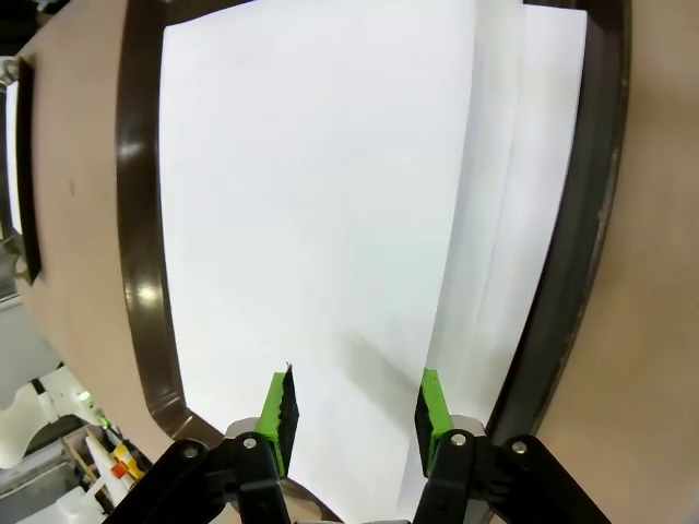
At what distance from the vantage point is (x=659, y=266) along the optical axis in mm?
115

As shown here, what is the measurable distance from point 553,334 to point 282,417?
0.324ft

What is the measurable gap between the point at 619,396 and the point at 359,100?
6.56 inches

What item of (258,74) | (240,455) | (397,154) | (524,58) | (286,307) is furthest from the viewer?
(286,307)

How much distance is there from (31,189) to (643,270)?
0.729 meters

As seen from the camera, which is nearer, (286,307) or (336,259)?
(336,259)

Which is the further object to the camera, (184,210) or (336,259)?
(184,210)

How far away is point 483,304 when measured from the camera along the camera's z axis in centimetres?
15.1

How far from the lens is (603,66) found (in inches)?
3.79

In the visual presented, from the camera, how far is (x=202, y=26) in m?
0.193

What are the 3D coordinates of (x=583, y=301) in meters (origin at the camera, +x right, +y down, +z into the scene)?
(0.075, 0.009, 0.112)

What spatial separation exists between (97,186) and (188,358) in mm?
197

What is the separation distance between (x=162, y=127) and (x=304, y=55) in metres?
0.128

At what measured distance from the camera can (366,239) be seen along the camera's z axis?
17.3 centimetres

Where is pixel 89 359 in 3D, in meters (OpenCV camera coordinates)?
(-0.381, 0.123, 0.475)

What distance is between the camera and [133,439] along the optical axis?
0.455 m

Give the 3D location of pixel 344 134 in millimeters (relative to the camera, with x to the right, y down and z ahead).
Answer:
(-3, -61, 165)

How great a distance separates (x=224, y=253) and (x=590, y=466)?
0.228m

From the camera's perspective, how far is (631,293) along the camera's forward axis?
0.122 m

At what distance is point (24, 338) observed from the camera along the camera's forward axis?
3.502 m

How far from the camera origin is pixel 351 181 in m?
0.169

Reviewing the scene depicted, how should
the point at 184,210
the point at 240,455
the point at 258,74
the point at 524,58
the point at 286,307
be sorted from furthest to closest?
the point at 184,210
the point at 286,307
the point at 258,74
the point at 524,58
the point at 240,455

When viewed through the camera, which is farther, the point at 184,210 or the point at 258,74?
the point at 184,210
